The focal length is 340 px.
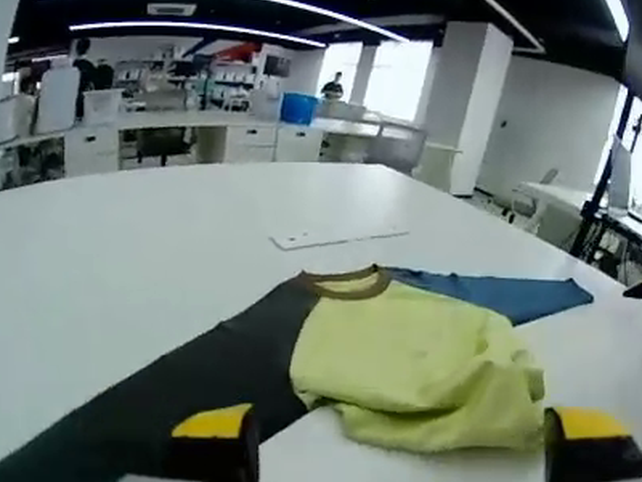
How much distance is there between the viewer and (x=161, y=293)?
39.5 cm

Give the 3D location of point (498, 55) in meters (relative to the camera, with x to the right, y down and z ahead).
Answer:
(2.278, -2.674, 3.733)

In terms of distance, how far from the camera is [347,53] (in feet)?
20.882

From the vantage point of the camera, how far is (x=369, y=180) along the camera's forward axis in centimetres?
109.1

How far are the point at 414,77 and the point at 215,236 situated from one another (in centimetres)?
580.0

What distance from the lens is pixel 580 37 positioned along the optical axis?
9.481ft

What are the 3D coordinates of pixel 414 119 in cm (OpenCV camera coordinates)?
(147.2, -204.0, 522.6)

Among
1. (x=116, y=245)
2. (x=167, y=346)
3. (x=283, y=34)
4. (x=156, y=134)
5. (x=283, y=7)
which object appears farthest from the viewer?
(x=283, y=34)

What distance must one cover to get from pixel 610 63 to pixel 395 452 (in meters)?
5.515

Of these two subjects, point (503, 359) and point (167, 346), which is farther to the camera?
point (167, 346)

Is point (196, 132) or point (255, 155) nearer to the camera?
point (255, 155)

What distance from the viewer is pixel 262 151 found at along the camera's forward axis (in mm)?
2434

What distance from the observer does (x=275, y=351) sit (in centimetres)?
32.9

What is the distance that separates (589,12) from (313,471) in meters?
4.426

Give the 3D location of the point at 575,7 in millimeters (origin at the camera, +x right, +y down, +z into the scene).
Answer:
(2553, -2754, 2275)

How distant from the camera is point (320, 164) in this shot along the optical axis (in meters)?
1.195

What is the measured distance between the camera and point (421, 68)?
5.206 metres

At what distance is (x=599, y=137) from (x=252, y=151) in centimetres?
452.0

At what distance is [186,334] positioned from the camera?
33.5 centimetres

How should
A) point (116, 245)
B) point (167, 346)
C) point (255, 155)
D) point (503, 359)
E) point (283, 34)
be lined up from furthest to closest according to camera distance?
point (283, 34), point (255, 155), point (116, 245), point (167, 346), point (503, 359)

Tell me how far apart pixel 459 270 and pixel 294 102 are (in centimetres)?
252.6

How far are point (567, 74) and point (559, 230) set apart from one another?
11.050ft

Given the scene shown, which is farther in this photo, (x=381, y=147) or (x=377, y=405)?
(x=381, y=147)
